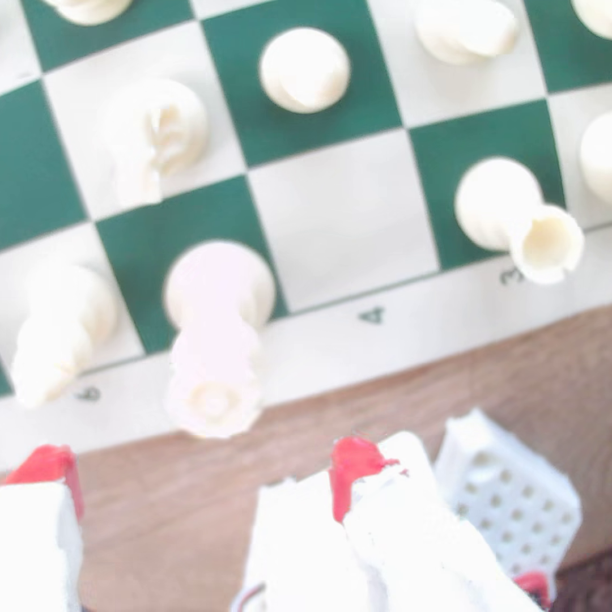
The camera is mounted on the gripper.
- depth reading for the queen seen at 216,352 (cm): 13
